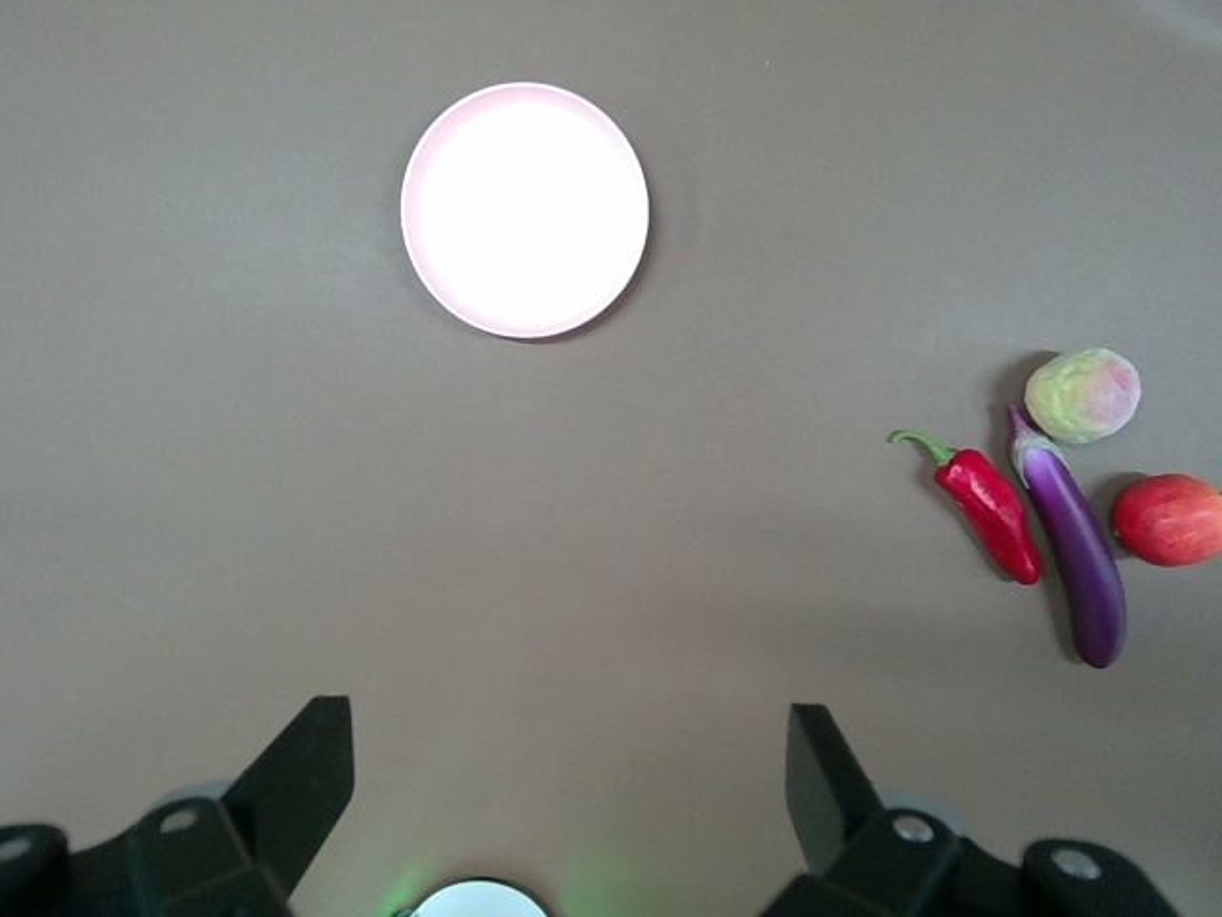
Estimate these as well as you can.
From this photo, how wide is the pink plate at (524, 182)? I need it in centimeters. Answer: ~19.8 centimeters
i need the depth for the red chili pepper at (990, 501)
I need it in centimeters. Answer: ~61.5 centimeters
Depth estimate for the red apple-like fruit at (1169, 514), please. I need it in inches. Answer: ~23.3 inches
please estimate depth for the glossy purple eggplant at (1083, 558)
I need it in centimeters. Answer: ~62.0 centimeters
